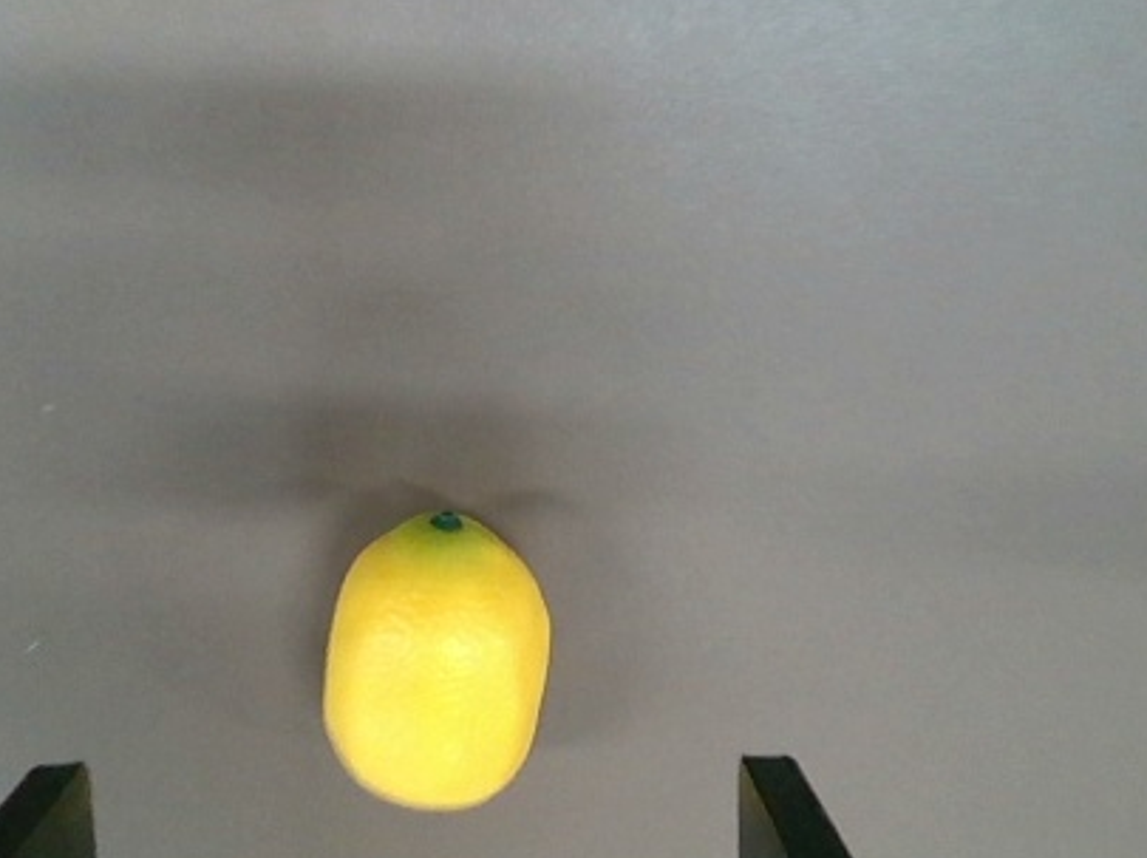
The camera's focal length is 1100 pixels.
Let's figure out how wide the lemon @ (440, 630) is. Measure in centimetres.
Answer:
5.8 centimetres
